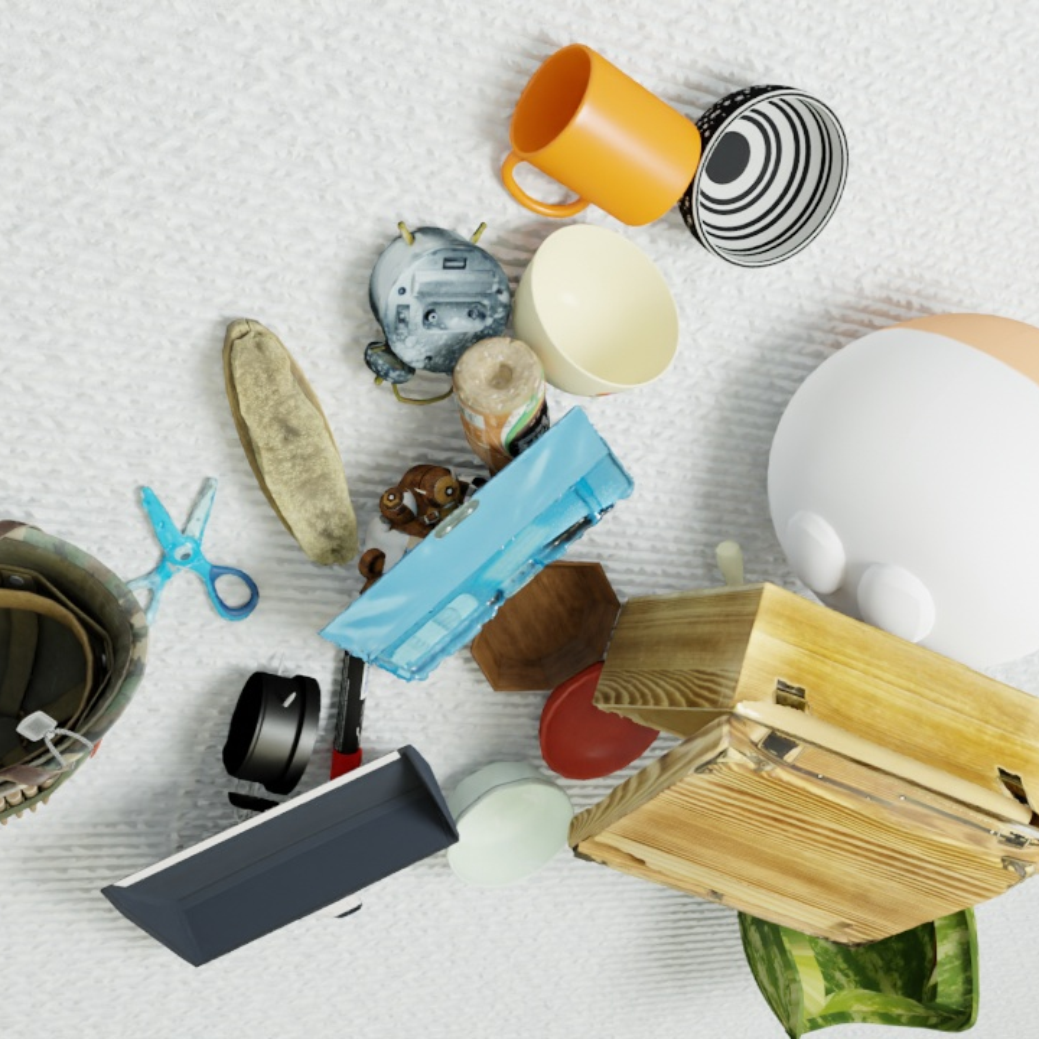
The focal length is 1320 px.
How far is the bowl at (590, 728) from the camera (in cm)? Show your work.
Endpoints: (602, 662), (565, 778)
Actual span ≈ 10.4 cm
Apparent span = √((602 - 565)² + (778 - 662)²) = 122 px
Distance from the camera = focal length · actual span / apparent span = 1320 · 10.4 / 122 = 112.5 cm
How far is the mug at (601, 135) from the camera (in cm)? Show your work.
Endpoints: (521, 91), (677, 203)
Actual span ≈ 12.3 cm
Apparent span = √((677 - 521)² + (203 - 91)²) = 192 px
Distance from the camera = focal length · actual span / apparent span = 1320 · 12.3 / 192 = 84.6 cm
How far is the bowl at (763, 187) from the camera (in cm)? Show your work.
Endpoints: (763, 85), (763, 266)
Actual span ≈ 12.3 cm
Apparent span = 266 - 85 = 181 px
Distance from the camera = focal length · actual span / apparent span = 1320 · 12.3 / 181 = 89.7 cm
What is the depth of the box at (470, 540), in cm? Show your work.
Endpoints: (363, 662), (606, 441)
Actual span ≈ 23.0 cm
Apparent span = √((606 - 363)² + (662 - 441)²) = 328 px
Distance from the camera = focal length · actual span / apparent span = 1320 · 23.0 / 328 = 92.6 cm
